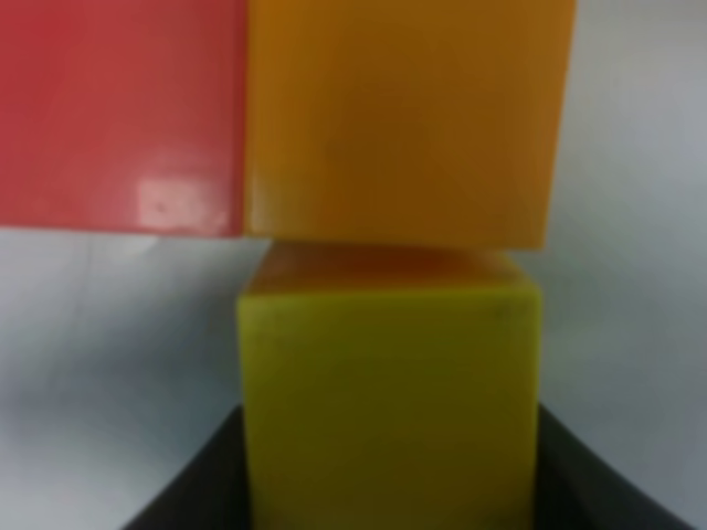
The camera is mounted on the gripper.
Prompt: Order the spot at (213, 328) and the spot at (295, 396) by distance to the camera: which is closest? Answer in JSON.
Response: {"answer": "spot at (295, 396)"}

Prompt: Order the spot at (41, 438) and the yellow cube at (388, 388) by distance to the camera: which is closest? Answer in JSON.
Response: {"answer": "yellow cube at (388, 388)"}

Prompt: Order the spot at (581, 476) and the spot at (692, 228) by distance to the camera: which is closest? Answer in JSON.
Response: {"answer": "spot at (581, 476)"}

Prompt: What's the as-the-crow-flies distance from the spot at (213, 328) to the yellow cube at (388, 388), in centimeters? Answer in JSON.
Response: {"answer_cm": 4.4}

Prompt: Q: distance between the spot at (295, 396) and the spot at (692, 228), in centimeters? Answer in JSON.
Response: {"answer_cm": 8.6}

